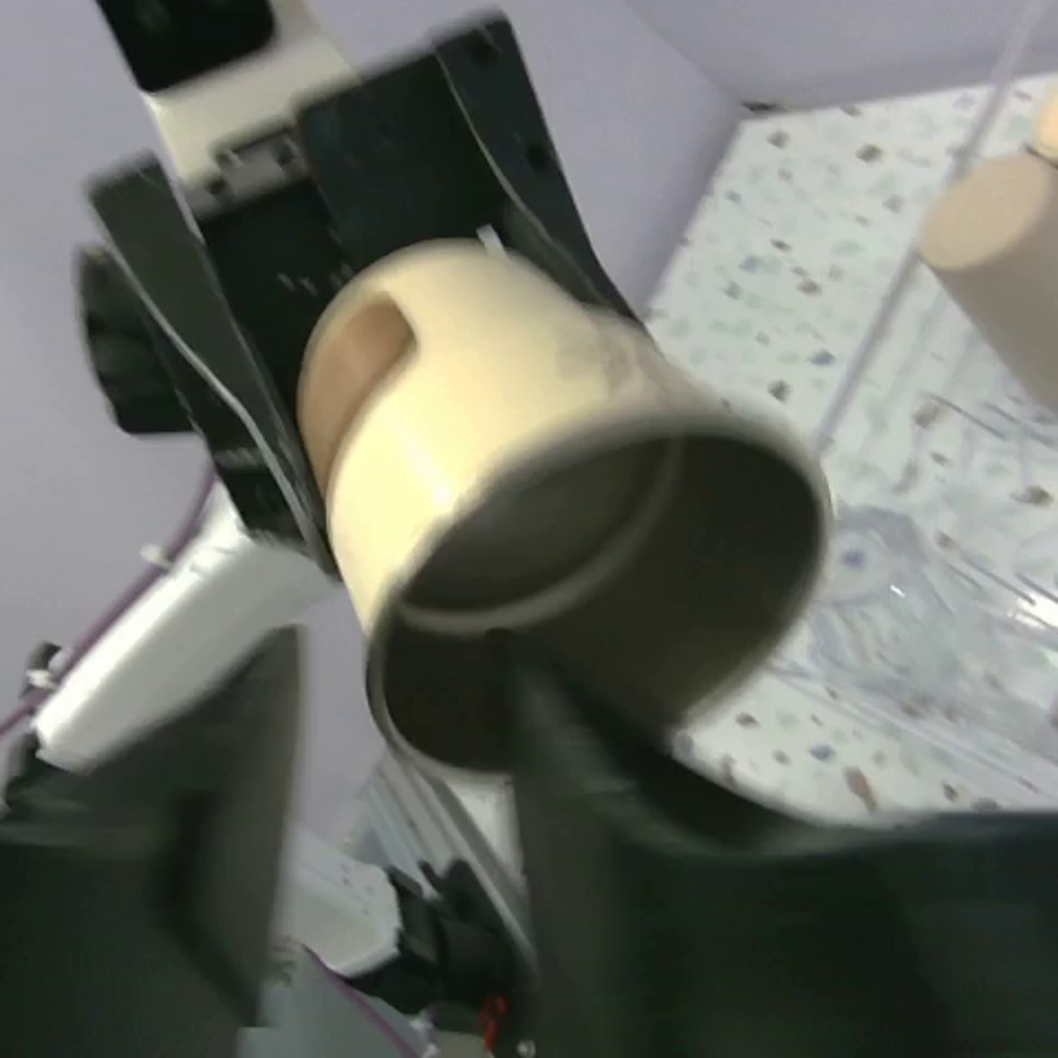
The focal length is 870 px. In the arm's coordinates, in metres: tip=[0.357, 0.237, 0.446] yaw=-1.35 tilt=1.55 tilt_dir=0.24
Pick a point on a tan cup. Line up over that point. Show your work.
Tan cup: pixel (635, 574)
Spot straight below the gripper: (400, 647)
Error right in the picture ≈ 0.017 m
Error up in the picture ≈ 0.025 m
Picture right, in the arm's axes = (cos(yaw), sin(yaw)) = (cos(-1.35), sin(-1.35)) = (0.219, -0.976)
Picture up, in the arm's axes = (-sin(yaw), cos(yaw)) = (0.976, 0.219)
Move = error right × picture right + error up × picture up = 0.017 × (0.219, -0.976) + 0.025 × (0.976, 0.219) = (0.028, -0.011) m
New position = tip + move = (0.357, 0.237) + (0.028, -0.011) = (0.385, 0.226) m
Length of the move = √(0.028² + (-0.011)²) = 0.030 m
Lined up already (within 0.02 m)? 0.030 ≥ 0.02, so no
